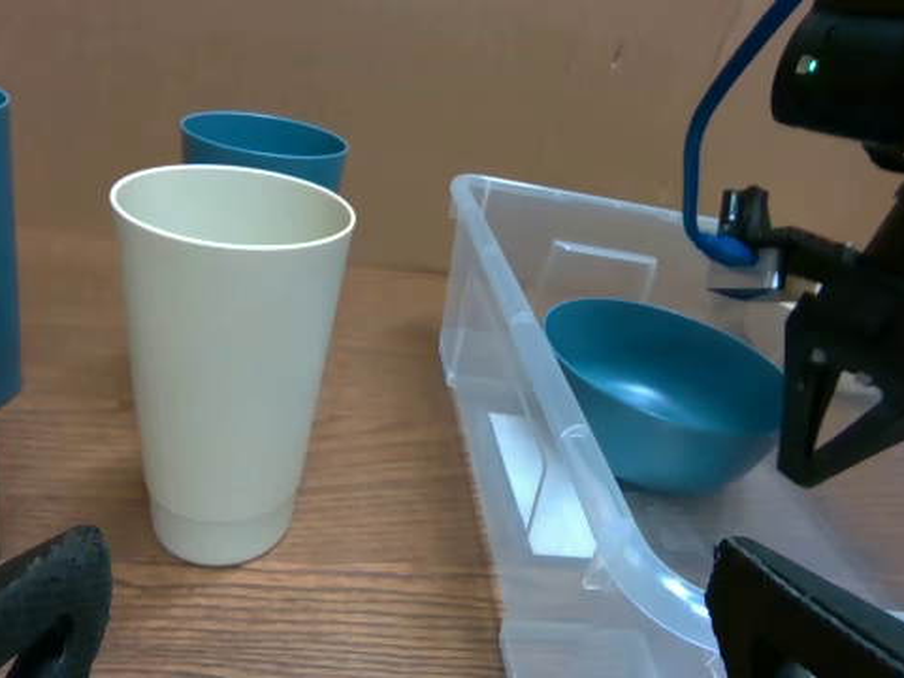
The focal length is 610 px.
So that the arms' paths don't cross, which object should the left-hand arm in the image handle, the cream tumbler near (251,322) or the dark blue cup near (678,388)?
The cream tumbler.
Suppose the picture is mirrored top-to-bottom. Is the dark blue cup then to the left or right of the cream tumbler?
Right.
